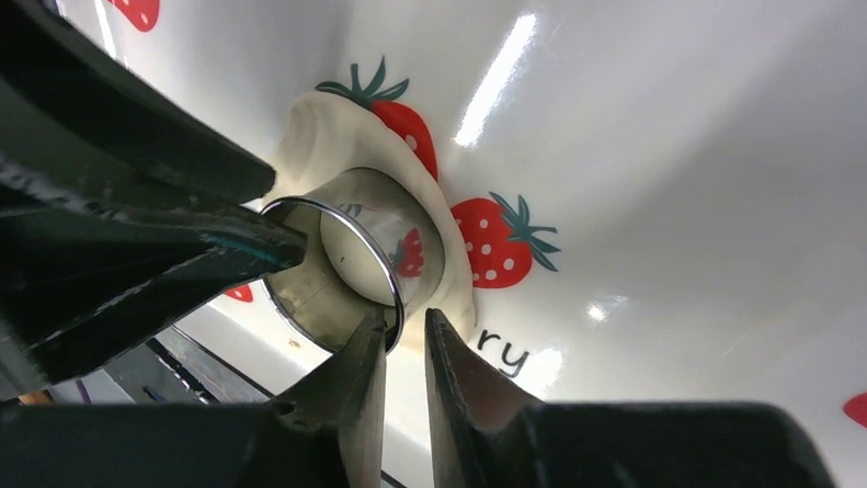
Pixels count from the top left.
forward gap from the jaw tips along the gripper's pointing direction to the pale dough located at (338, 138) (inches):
2.2
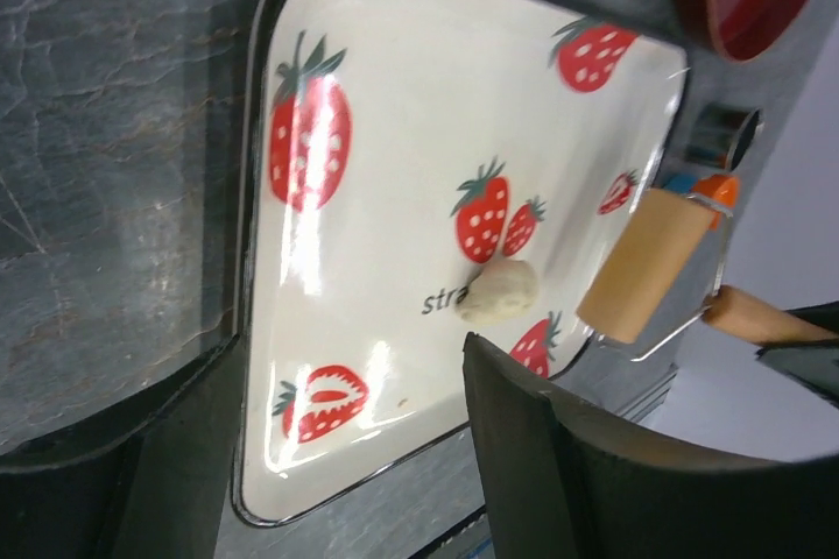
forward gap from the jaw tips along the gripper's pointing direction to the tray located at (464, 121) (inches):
5.3
